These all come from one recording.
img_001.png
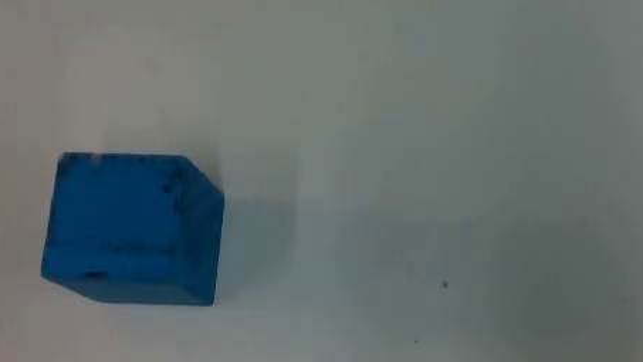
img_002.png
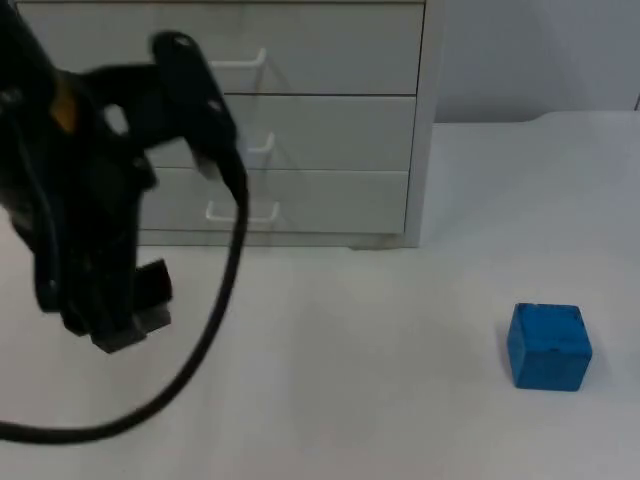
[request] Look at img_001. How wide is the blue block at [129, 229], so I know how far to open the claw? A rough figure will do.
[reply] 0.07 metres.
